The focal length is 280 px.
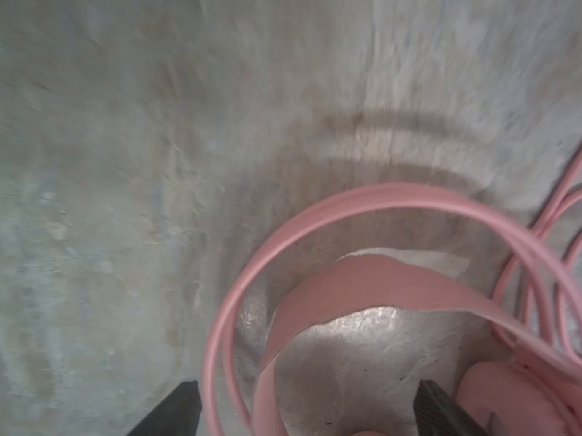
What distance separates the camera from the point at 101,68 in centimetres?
12.2

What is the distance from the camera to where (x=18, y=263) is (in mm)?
146

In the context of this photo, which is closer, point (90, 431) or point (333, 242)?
point (333, 242)

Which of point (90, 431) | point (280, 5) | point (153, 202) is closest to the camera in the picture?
point (280, 5)

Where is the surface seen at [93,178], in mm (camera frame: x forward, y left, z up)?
(135, 89, 17)

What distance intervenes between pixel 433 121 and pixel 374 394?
0.535 feet

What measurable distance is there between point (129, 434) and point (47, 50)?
133 mm

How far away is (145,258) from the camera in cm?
14.7

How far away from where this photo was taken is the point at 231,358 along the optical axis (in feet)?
0.534

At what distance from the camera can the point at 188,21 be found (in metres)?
0.117

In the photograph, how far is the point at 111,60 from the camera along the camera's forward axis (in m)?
0.121

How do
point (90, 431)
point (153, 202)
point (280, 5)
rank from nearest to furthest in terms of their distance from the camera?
point (280, 5) < point (153, 202) < point (90, 431)

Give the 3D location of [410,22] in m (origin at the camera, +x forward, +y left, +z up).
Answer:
(0.119, -0.050, 0.076)

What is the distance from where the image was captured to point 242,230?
5.68 inches

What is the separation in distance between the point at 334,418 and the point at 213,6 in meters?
0.228

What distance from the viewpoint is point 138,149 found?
0.131 metres

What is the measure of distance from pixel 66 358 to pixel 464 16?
0.255m

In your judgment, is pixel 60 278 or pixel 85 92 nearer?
pixel 85 92

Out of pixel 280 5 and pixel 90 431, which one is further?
pixel 90 431

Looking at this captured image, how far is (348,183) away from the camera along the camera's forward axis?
0.456ft

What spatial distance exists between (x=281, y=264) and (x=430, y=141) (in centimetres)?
9.4

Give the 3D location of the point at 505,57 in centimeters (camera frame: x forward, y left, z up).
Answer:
(12.4, -9.6, 6.6)

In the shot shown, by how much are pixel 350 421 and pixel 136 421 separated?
0.141m
